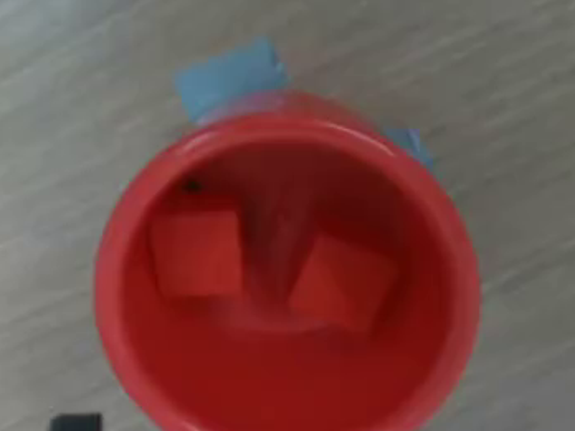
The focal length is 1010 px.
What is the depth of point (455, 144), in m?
0.314
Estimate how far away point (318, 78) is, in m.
0.314
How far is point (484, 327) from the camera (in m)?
0.326
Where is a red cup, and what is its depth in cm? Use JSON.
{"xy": [253, 378], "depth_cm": 29.9}
